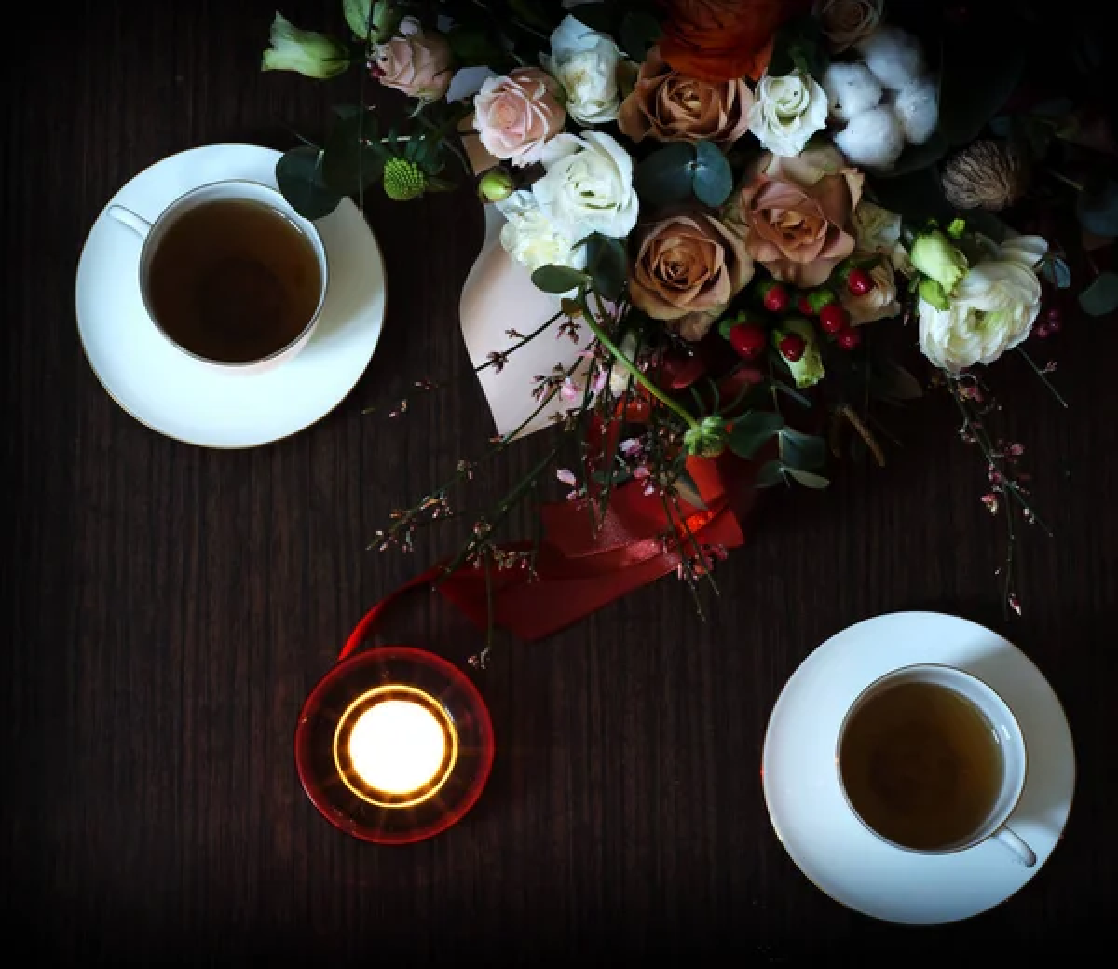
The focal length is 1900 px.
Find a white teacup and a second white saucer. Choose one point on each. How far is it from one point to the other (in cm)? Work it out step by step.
White teacup: pixel (231, 274), depth: about 86.2 cm
Second white saucer: pixel (845, 833), depth: about 86.8 cm
Difference in the image plane: about 37.7 cm
Depth difference = 86.8 - 86.2 = 0.6 cm
Distance = sqrt(difference in the image plane^2 + depth difference^2) = sqrt(37.7^2 + 0.6^2) = 37.7 cm
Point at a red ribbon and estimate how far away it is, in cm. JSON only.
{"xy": [593, 554], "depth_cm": 87.6}
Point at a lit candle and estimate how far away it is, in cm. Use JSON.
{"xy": [395, 746], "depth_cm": 88.2}
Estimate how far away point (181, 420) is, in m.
0.88
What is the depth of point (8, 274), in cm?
89.1
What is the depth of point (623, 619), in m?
0.90
